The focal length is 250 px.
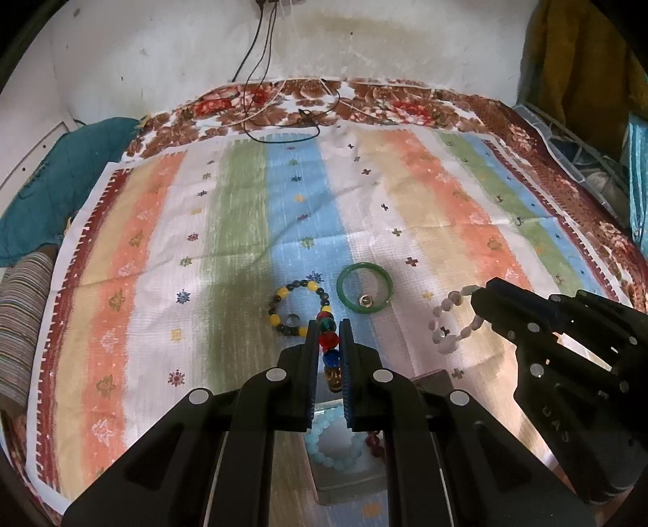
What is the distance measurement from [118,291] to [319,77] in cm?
88.4

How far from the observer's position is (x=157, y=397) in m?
0.212

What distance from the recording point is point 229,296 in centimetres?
30.8

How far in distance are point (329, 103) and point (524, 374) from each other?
2.726ft

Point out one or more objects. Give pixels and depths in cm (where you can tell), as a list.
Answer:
- pale blue bead bracelet (324, 442)
- brown floral spread (365, 101): 69.1 cm
- green bangle (365, 288)
- metal tray (348, 483)

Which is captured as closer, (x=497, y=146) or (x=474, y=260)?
(x=474, y=260)

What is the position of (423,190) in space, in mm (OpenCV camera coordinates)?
(188, -154, 455)

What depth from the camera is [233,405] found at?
66 mm

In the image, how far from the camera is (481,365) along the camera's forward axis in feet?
0.835

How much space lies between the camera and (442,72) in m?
0.719

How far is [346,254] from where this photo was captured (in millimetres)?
353

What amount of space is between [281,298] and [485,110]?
1096 millimetres

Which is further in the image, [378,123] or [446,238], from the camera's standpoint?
[378,123]

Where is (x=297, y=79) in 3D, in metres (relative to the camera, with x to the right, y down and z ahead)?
(-0.109, -0.669, 0.695)

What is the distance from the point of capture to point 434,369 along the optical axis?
257 mm

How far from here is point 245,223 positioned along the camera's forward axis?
1.267 ft

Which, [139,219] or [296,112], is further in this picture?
[296,112]

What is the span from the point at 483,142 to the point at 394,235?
646 millimetres
